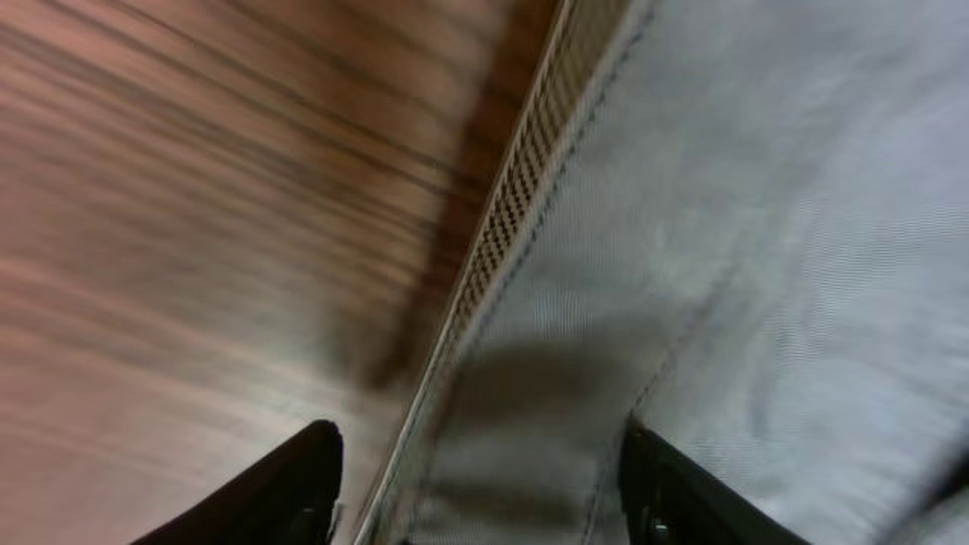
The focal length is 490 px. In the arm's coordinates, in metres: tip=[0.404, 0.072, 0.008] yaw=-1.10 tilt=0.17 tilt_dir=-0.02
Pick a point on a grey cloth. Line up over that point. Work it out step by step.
Grey cloth: pixel (729, 303)
Spot straight below the gripper: (477, 411)
Error right in the image ≈ 0.055 m
Error up in the image ≈ 0.024 m
Image right, in the arm's axes = (cos(yaw), sin(yaw)) = (cos(-1.10), sin(-1.10)) = (0.454, -0.891)
Image up, in the arm's axes = (-sin(yaw), cos(yaw)) = (0.891, 0.454)
Move = error right × image right + error up × image up = 0.055 × (0.454, -0.891) + 0.024 × (0.891, 0.454) = (0.046, -0.038) m
New position = tip + move = (0.404, 0.072) + (0.046, -0.038) = (0.450, 0.034) m
Distance to move = √(0.046² + (-0.038)²) = 0.060 m
Lined up already (within 0.02 m)? 0.060 ≥ 0.02, so no
